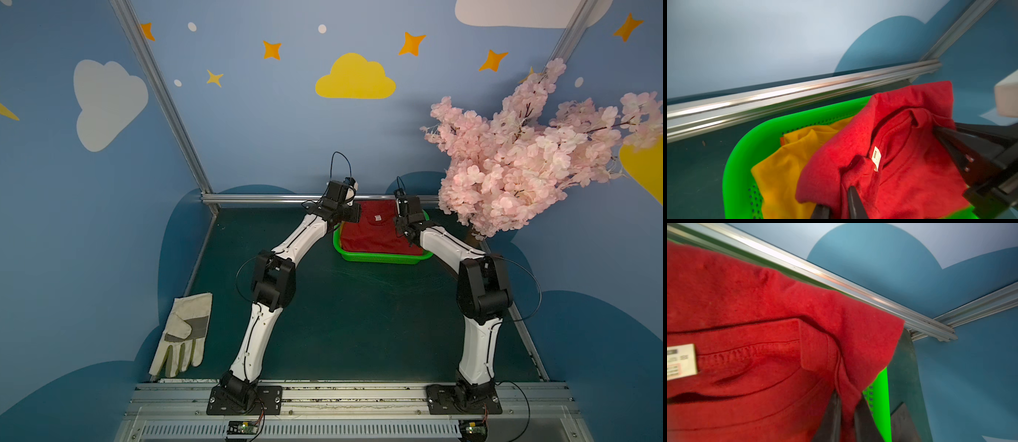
The lateral move that lines the hand up with the basket at (743, 151) is 11.7 cm to the left.
With respect to the fingers, the dark red t-shirt at (904, 170) is located on the right.
The remaining forward travel before the fingers are even with the dark red t-shirt at (904, 170) is 6.5 cm.
The forward distance from the fingertips along the gripper's axis to the basket at (743, 151) is 4.8 cm.
